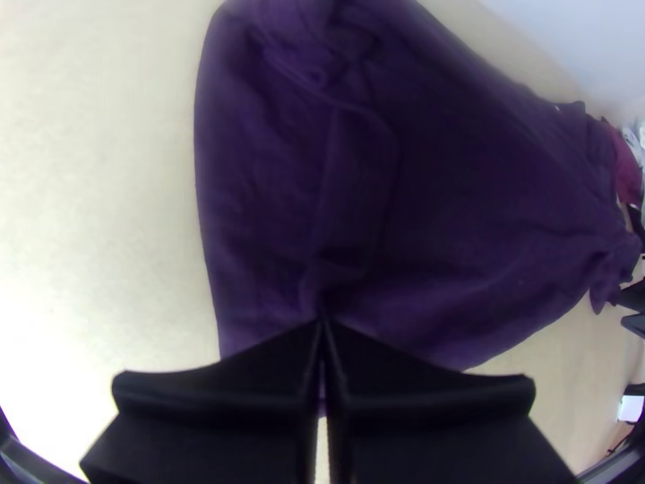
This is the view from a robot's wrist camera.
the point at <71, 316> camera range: 9.2 cm
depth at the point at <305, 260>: 12.9 cm
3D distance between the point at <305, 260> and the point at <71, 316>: 10.4 cm
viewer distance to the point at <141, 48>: 12.0 cm
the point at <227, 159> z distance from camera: 12.4 cm
